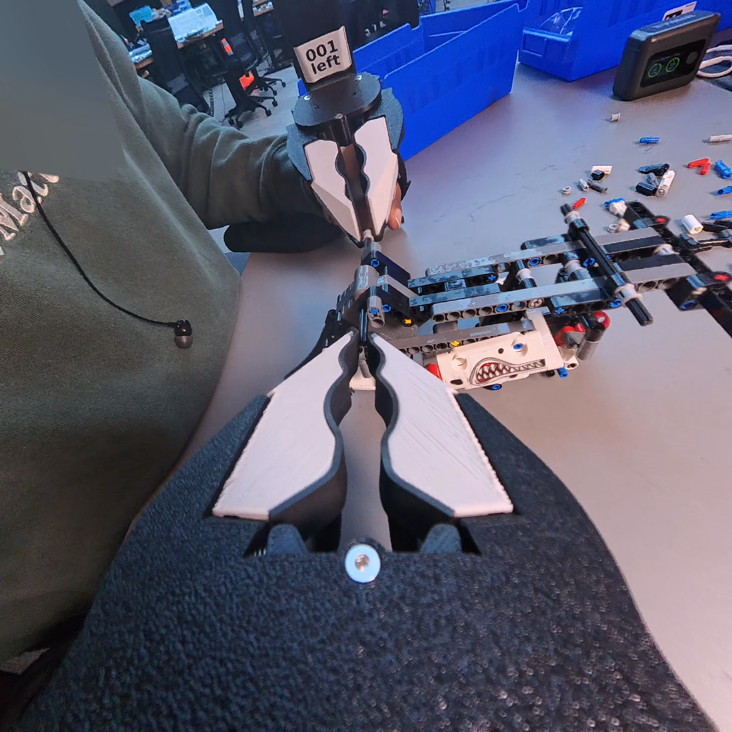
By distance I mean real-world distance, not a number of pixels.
> Can you measure the spot at <621, 45> to the spot at <633, 493>? A rough figure will do.
64 centimeters
> Which sits in front relative to the camera, the spot at <499, 22> or the spot at <575, 284>?
the spot at <575, 284>
> distance from camera to the spot at <633, 493>? A rough figure will do.
15 centimeters
